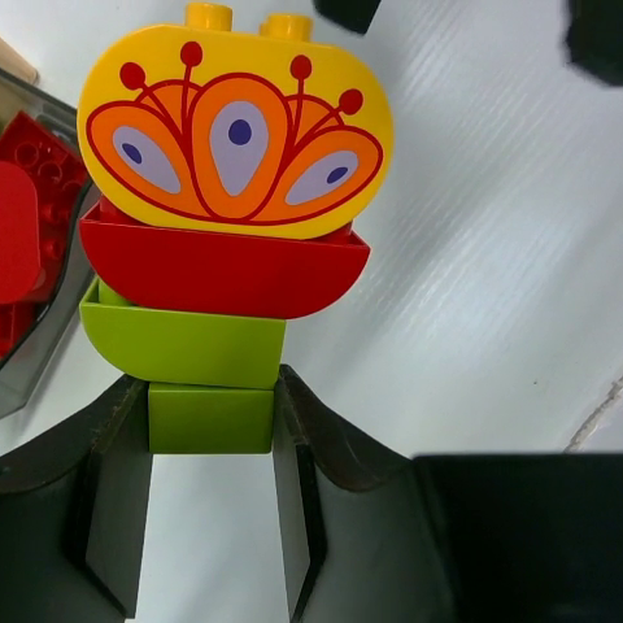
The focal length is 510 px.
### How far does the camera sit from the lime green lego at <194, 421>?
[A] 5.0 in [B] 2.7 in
A

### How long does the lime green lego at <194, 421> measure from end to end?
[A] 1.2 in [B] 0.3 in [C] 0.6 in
A

